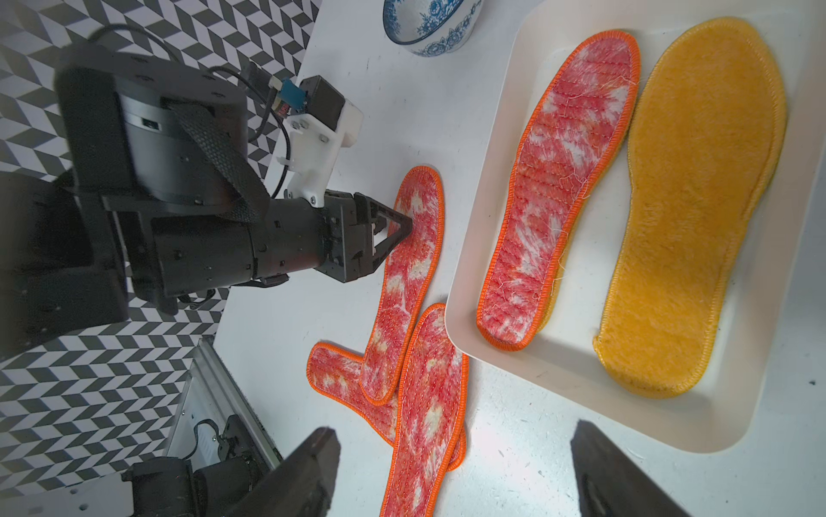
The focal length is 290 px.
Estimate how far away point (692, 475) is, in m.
0.179
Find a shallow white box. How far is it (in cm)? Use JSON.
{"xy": [701, 422], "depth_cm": 17.2}
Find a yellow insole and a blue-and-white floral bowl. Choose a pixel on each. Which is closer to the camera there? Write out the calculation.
Yellow insole: at (710, 117), depth ~ 18.7 cm
Blue-and-white floral bowl: at (437, 29), depth ~ 28.1 cm
Depths: 18.7 < 28.1
Closer: yellow insole
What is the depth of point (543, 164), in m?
0.235
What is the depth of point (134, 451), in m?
0.568
